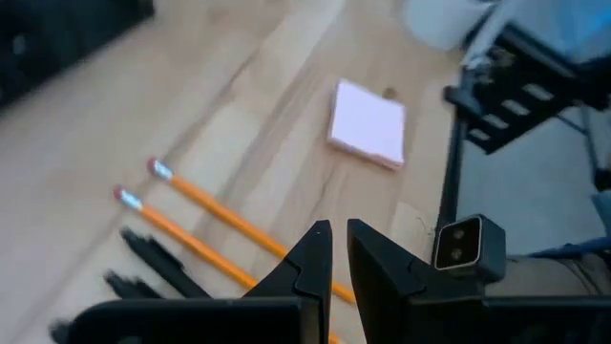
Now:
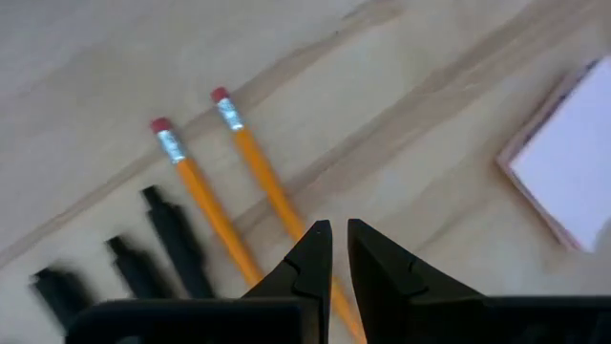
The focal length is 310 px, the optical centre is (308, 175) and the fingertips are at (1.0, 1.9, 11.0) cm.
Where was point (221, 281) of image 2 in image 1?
[202, 278]
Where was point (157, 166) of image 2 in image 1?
[126, 218]
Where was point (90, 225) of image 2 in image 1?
[92, 272]
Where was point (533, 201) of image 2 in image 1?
[359, 152]
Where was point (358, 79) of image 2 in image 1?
[229, 132]
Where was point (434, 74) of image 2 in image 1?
[268, 116]
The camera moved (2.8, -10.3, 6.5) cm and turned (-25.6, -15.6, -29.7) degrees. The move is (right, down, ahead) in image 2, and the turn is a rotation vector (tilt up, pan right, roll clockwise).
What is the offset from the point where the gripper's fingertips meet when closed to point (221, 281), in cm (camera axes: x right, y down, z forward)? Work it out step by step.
In image 1: (202, 278)
Lens distortion: small
With the camera's turn undone = (202, 278) rotated by (25.6, 15.6, 29.7) degrees = (289, 99)
Disparity in y = 99 - 281 = -182 px
Pixels from centre = 99 - 175 = -76 px
Depth = (focal length * move down - pixels from centre * move ahead) / disparity = (310 * (-10.3) - (-76) * 6.5) / (-182) = (-3193 - (-494)) / (-182) = -2699 / (-182) = 14.8 cm
Right of the camera = (x - centre x) * depth / focal length = (221 - 308) * 14.8 / 310 = -4.2 cm
Down from the camera = (y - centre y) * depth / focal length = (281 - 175) * 14.8 / 310 = 5.1 cm
Offset = (right, down, depth) - fingertips = (-4.2, 5.1, 14.8) - (1.0, 1.9, 11.0) = (-5.2, 3.2, 3.8) cm
Would the fingertips close on that exact spot? no
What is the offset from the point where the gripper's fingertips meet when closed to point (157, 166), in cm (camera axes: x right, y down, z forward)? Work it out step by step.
In image 1: (126, 218)
Lens distortion: small
With the camera's turn undone = (126, 218) rotated by (25.6, 15.6, 29.7) degrees = (250, 9)
Disparity in y = 9 - 166 = -157 px
Pixels from centre = 9 - 175 = -166 px
Depth = (focal length * move down - pixels from centre * move ahead) / disparity = (310 * (-10.3) - (-166) * 6.5) / (-157) = (-3193 - (-1079)) / (-157) = -2114 / (-157) = 13.5 cm
Right of the camera = (x - centre x) * depth / focal length = (157 - 308) * 13.5 / 310 = -6.6 cm
Down from the camera = (y - centre y) * depth / focal length = (166 - 175) * 13.5 / 310 = -0.4 cm
Offset = (right, down, depth) - fingertips = (-6.6, -0.4, 13.5) - (1.0, 1.9, 11.0) = (-7.6, -2.3, 2.5) cm
Would the fingertips close on that exact spot? no
